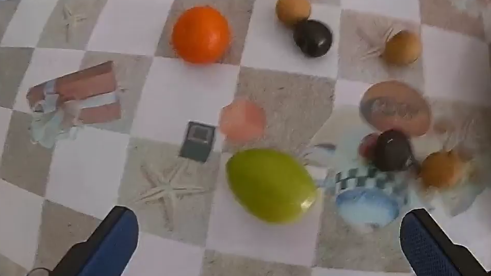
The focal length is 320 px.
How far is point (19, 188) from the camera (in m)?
0.20
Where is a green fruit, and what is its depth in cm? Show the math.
Pixel: (271, 184)
Endpoints: (238, 152), (301, 214)
Span in the image = sqrt((301 - 238)**2 + (214 - 152)**2) = 88 px
Actual span ~ 4.9 cm
Distance from the camera = focal length * actual span / span in the image = 320 * 4.9 / 88 = 17.8 cm
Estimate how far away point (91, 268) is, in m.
0.07
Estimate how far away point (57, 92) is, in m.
0.22
